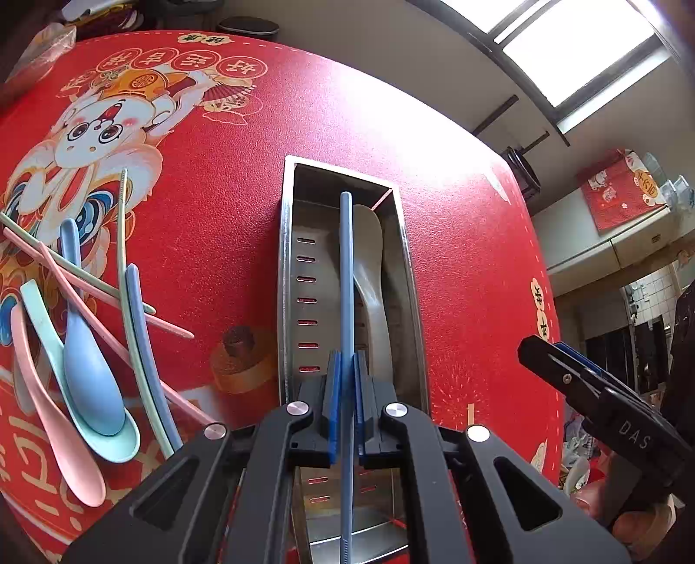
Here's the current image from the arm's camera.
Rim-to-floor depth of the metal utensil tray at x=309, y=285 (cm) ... 4.0
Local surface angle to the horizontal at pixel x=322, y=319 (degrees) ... 1
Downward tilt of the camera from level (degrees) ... 56
